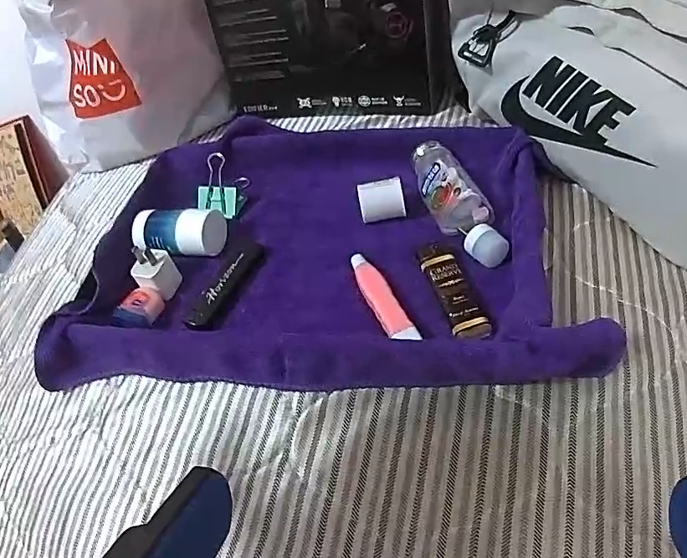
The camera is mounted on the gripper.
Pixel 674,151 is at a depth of 0.26 metres.
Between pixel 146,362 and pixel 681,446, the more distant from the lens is pixel 146,362.
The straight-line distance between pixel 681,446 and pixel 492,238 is 0.17 metres.
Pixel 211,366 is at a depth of 0.31 metres.
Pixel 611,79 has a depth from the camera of 0.29 metres.
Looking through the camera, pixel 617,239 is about 0.33 metres away.
